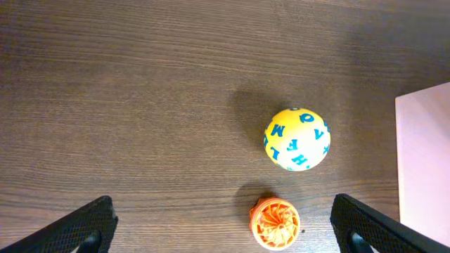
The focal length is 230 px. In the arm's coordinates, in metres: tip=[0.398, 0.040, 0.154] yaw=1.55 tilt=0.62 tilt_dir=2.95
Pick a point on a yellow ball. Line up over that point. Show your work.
Yellow ball: pixel (297, 137)
Going straight down, the gripper lands at: (207, 179)
Gap right in the picture ≈ 0.080 m
Gap up in the picture ≈ 0.043 m
Picture right, in the arm's axes = (cos(yaw), sin(yaw)) = (cos(1.55), sin(1.55)) = (0.021, 1.000)
Picture up, in the arm's axes = (-sin(yaw), cos(yaw)) = (-1.000, 0.021)
Move = gap right × picture right + gap up × picture up = 0.080 × (0.021, 1.000) + 0.043 × (-1.000, 0.021) = (-0.041, 0.081) m
Goal = tip + move = (0.398, 0.040) + (-0.041, 0.081) = (0.357, 0.121) m
Length of the move = √((-0.041)² + 0.081²) = 0.091 m
Already lined up (within 0.02 m)? 0.091 ≥ 0.02, so no
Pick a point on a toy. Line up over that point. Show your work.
Toy: pixel (274, 214)
Going straight down, the gripper lands at: (207, 179)
Gap right in the picture ≈ 0.070 m
Gap up in the picture ≈ -0.035 m
Picture right, in the arm's axes = (cos(yaw), sin(yaw)) = (cos(1.55), sin(1.55)) = (0.021, 1.000)
Picture up, in the arm's axes = (-sin(yaw), cos(yaw)) = (-1.000, 0.021)
Move = gap right × picture right + gap up × picture up = 0.070 × (0.021, 1.000) + (-0.035) × (-1.000, 0.021) = (0.036, 0.069) m
Goal = tip + move = (0.398, 0.040) + (0.036, 0.069) = (0.434, 0.109) m
Length of the move = √(0.036² + 0.069²) = 0.078 m
Already lined up (within 0.02 m)? 0.078 ≥ 0.02, so no
